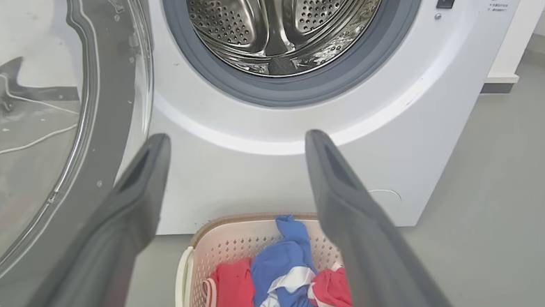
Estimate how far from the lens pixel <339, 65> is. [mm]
The depth is 528 millimeters.
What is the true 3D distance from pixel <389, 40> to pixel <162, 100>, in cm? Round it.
Roughly 34 centimeters in a straight line.
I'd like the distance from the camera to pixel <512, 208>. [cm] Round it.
About 84 centimeters.
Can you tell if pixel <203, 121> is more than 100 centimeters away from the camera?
No
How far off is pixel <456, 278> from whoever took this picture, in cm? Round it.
About 69 centimeters from the camera.
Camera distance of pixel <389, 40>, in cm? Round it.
Its depth is about 49 centimeters.
